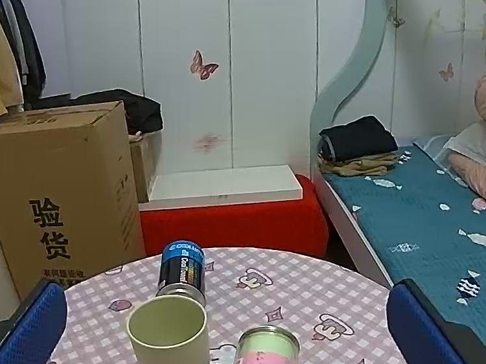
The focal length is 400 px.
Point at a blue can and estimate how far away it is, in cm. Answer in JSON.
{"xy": [182, 271], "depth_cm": 50.8}
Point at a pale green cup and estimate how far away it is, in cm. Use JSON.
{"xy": [167, 329], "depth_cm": 40.1}
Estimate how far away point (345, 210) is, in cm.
142.1
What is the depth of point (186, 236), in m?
1.591
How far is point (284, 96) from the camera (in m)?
1.798
